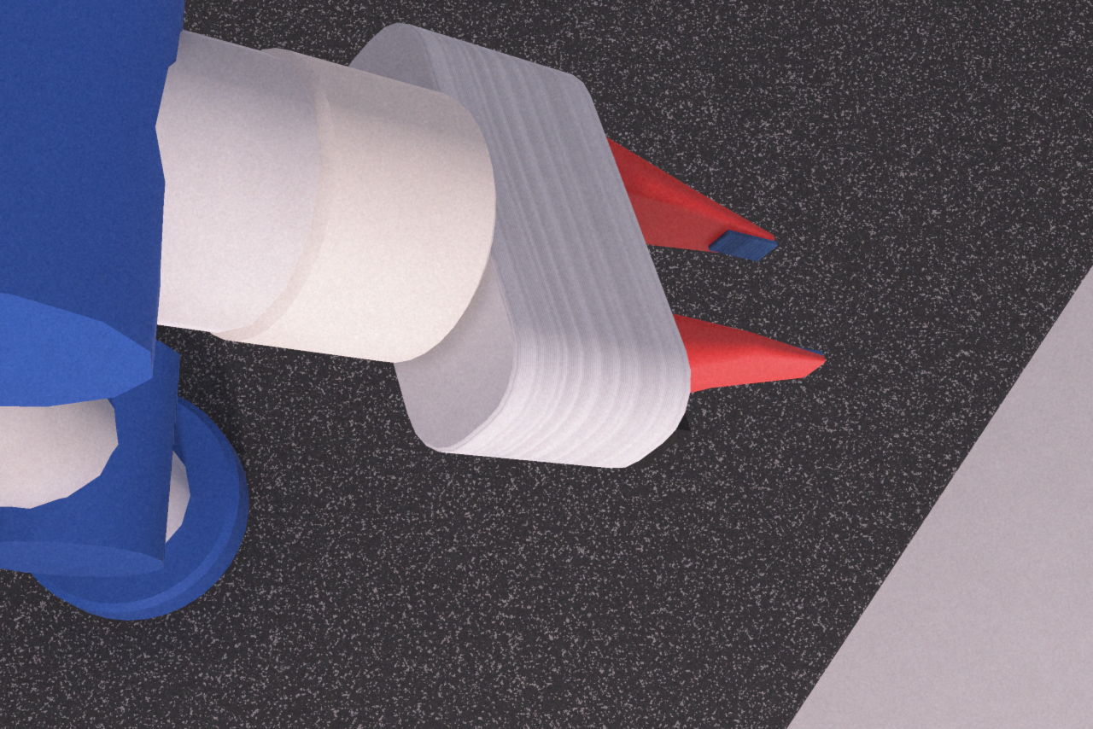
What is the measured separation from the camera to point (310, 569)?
0.870m

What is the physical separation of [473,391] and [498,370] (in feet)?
0.034

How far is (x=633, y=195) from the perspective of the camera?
50.2 centimetres

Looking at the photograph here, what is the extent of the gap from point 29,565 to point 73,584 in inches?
2.83

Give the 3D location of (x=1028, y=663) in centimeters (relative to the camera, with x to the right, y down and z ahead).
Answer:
(50.7, 31.5, 174.1)

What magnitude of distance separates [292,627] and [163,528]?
0.440 ft

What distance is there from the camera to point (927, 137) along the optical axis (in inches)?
36.93

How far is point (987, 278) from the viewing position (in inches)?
35.95

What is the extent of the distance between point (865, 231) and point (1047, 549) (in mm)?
965

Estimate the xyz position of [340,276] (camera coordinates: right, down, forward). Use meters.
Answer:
(-0.049, -0.021, 0.390)

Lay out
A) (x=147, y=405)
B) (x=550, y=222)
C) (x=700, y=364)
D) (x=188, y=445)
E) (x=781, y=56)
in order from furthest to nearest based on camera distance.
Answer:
(x=781, y=56)
(x=188, y=445)
(x=147, y=405)
(x=700, y=364)
(x=550, y=222)

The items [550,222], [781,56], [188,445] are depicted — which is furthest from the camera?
[781,56]

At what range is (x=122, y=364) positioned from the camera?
354mm

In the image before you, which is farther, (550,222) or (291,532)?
(291,532)

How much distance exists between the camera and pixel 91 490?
2.355 ft

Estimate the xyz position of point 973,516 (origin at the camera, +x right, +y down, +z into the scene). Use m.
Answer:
(0.460, 0.164, 1.787)

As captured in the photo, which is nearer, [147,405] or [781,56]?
[147,405]

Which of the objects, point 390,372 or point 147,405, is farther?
point 390,372

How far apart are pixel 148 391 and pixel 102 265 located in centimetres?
43.0

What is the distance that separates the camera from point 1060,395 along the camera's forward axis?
1.825m

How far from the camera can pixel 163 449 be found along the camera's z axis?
0.754m

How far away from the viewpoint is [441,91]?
0.442 metres

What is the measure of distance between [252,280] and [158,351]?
0.392m
